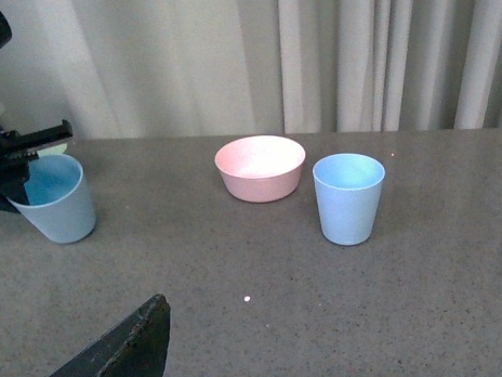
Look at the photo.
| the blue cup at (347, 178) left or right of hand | Right |
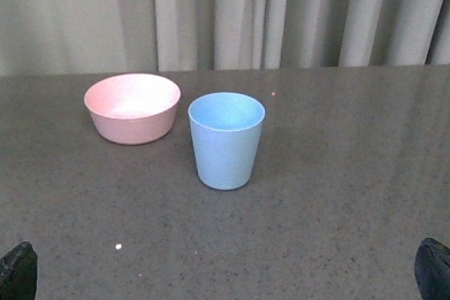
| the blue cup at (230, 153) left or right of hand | Right |
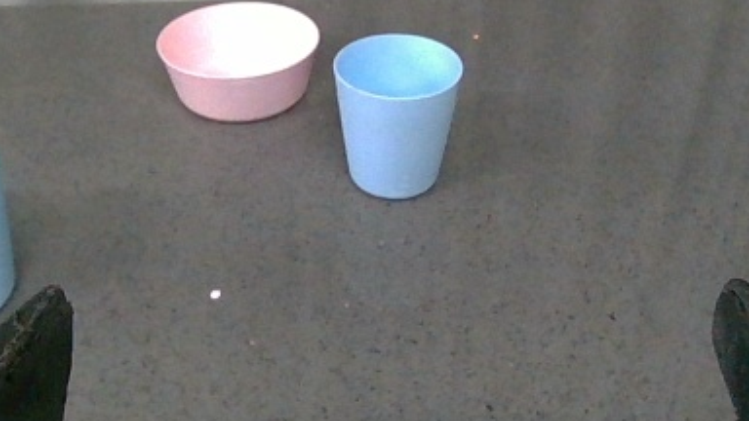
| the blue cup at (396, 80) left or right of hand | Right |
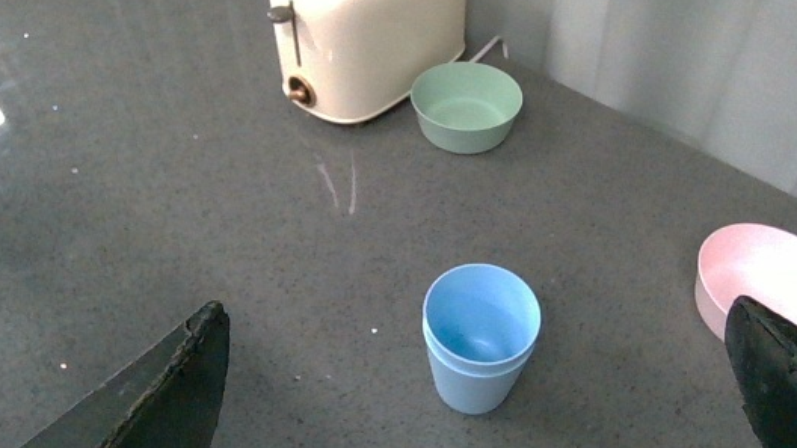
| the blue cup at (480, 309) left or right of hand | Right |
